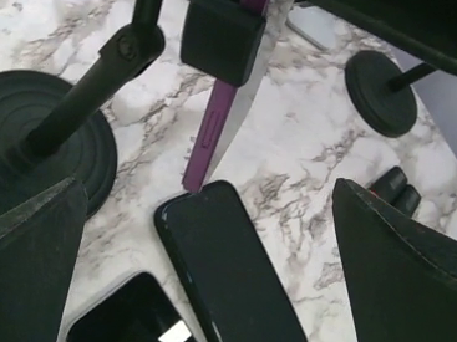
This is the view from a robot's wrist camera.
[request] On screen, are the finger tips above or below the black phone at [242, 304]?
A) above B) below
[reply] A)
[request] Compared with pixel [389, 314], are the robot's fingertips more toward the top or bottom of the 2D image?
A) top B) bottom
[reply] A)
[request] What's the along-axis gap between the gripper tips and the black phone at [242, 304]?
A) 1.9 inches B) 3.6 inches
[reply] A)
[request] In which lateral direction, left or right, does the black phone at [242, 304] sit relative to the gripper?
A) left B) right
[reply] B)
